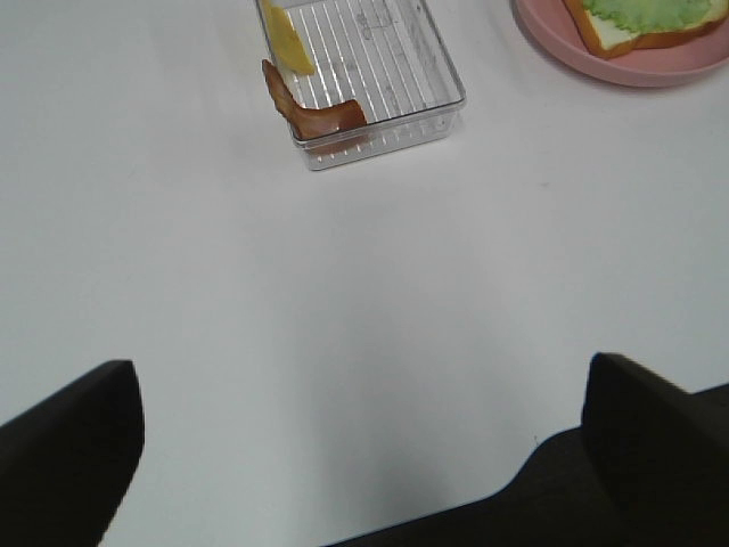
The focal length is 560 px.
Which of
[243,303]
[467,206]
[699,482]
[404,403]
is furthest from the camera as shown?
[467,206]

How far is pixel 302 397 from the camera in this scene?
0.37m

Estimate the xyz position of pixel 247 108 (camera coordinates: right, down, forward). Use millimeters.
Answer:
(-96, -117, 472)

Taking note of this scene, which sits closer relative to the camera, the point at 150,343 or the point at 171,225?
the point at 150,343

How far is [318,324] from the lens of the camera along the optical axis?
0.40m

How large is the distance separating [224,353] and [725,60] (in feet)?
1.44

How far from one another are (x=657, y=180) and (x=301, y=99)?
290mm

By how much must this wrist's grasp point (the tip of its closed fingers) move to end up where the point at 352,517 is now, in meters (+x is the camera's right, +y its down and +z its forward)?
(-0.006, 0.131, 0.222)

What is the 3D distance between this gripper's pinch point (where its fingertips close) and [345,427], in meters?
0.26

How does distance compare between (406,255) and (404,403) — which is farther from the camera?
(406,255)

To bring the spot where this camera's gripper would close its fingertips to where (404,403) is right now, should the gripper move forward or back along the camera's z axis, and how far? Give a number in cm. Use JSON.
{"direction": "forward", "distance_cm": 25.0}

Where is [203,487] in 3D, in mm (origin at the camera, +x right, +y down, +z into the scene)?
(-99, 149, 354)

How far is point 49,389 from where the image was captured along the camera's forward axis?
15.02 inches

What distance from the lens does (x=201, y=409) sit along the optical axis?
1.224 feet

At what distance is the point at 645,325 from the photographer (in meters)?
0.39

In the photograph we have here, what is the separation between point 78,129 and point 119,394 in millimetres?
423

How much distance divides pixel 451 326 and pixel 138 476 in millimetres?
224

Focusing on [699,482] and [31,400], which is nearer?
[699,482]

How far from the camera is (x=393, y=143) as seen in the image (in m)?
0.44

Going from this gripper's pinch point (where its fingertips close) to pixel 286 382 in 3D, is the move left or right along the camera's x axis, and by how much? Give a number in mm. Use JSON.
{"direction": "left", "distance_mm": 51}

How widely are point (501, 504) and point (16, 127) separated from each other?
18.39 inches

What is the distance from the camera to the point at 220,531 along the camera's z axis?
343 mm

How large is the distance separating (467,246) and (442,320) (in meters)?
0.06

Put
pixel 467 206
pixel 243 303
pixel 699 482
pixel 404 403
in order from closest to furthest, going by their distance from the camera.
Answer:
pixel 699 482 < pixel 404 403 < pixel 243 303 < pixel 467 206

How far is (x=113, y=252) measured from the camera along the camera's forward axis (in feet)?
1.38

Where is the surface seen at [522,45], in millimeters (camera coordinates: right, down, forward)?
(139, -177, 492)

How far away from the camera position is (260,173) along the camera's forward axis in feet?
1.47
